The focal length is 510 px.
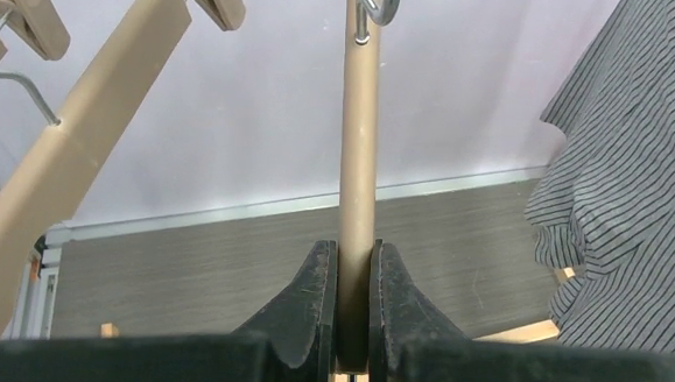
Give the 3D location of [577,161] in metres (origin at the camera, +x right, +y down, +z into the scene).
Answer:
(0.204, -0.025, 0.419)

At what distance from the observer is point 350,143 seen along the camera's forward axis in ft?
0.441

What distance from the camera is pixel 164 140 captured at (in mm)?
619

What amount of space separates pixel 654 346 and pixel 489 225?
415 millimetres

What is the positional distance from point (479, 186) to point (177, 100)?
459 mm

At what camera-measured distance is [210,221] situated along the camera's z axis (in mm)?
727

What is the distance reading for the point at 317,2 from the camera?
50.4cm

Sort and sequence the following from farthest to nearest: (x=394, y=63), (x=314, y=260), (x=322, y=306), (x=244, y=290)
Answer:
(x=244, y=290), (x=394, y=63), (x=314, y=260), (x=322, y=306)

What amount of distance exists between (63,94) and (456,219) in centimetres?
52.7

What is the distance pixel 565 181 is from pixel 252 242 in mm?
429

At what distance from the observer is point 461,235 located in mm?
725

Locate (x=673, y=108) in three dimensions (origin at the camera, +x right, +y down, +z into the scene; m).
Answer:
(0.216, -0.053, 0.314)

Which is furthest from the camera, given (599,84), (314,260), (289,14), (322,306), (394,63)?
(394,63)

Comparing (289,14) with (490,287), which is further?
(490,287)

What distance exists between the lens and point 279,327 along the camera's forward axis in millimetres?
83

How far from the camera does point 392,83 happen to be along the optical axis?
2.004 feet

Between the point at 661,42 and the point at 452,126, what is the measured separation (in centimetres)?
37.3

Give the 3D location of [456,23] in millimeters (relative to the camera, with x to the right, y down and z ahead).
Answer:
(132, -186, 555)

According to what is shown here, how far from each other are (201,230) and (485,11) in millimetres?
468

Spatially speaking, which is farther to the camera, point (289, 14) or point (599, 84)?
point (289, 14)

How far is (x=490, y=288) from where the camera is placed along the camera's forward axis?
67.8 centimetres

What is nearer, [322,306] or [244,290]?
[322,306]

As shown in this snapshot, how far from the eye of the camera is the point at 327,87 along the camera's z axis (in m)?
0.595
